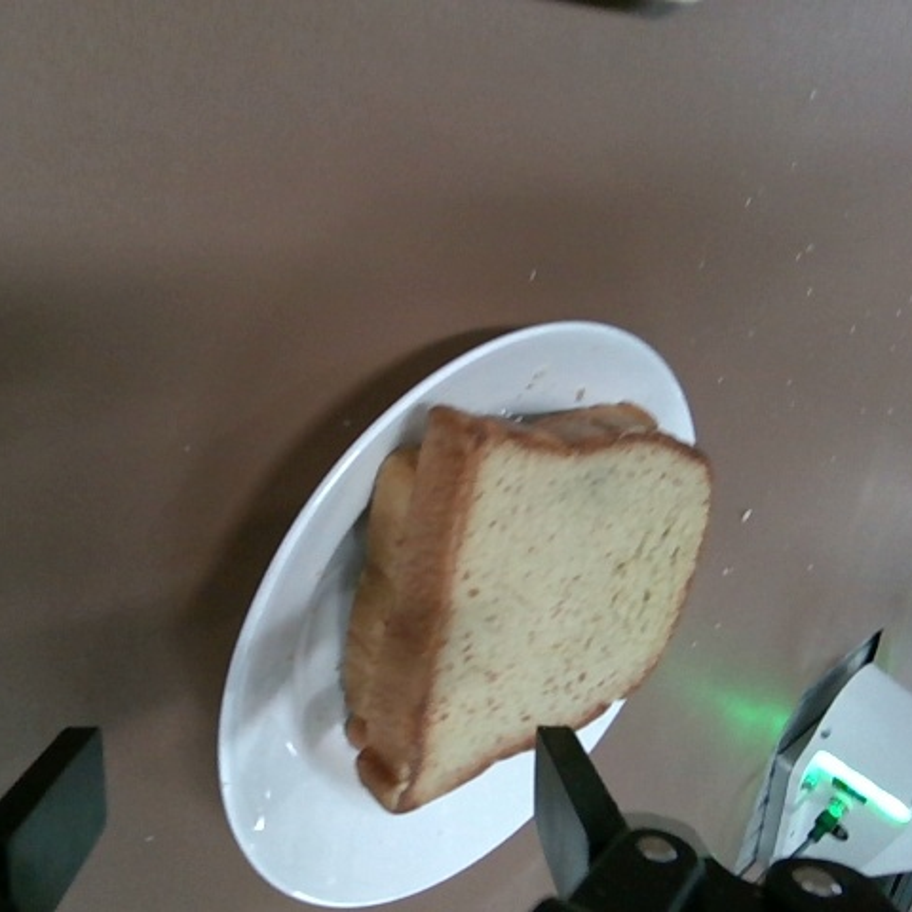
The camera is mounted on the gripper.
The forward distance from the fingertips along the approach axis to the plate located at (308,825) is 8.1 cm.
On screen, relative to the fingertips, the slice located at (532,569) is higher.
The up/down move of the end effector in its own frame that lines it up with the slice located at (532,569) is 2.8 cm up.
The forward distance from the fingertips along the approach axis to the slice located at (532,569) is 4.8 cm.
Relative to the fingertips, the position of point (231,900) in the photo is lower.
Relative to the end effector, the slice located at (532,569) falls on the right.
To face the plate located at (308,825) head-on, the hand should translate 1.0 cm to the left and 6.9 cm down.
